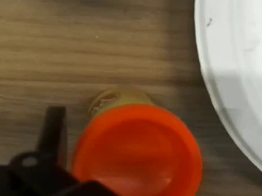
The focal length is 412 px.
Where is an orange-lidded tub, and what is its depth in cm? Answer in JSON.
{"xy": [137, 158], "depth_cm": 15.8}
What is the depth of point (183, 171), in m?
0.158
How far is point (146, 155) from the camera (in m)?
0.158
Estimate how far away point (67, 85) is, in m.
0.206
